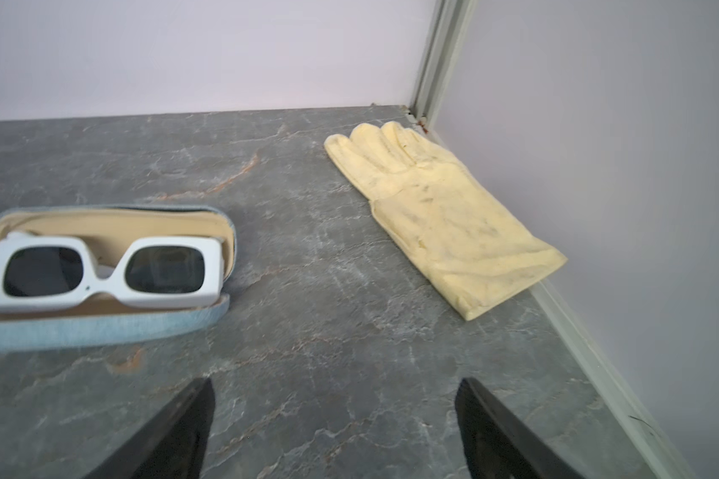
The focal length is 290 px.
Length of the yellow glove (longest side)? Give it in cm. A rough figure will do. Answer in JSON.

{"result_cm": 25}

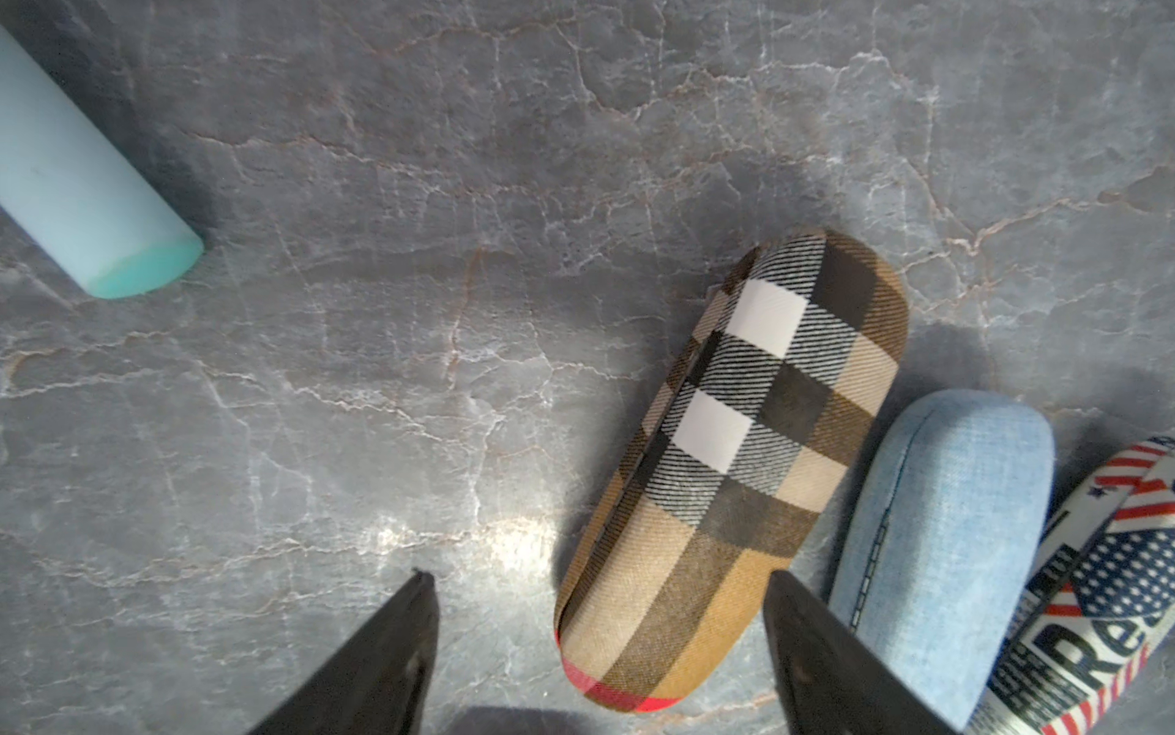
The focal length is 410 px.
Length of the plaid case @ x=751, y=459 (longest side)? Give it in cm. A rough figure will do. Answer in JSON.

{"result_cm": 15}

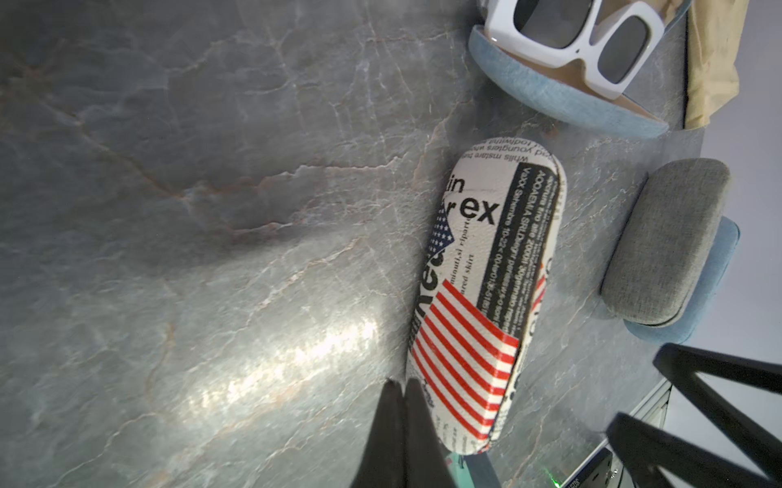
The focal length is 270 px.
Length of the grey closed case (longest side)? Give it in cm. A rough figure will do. Answer in JSON.

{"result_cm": 16}

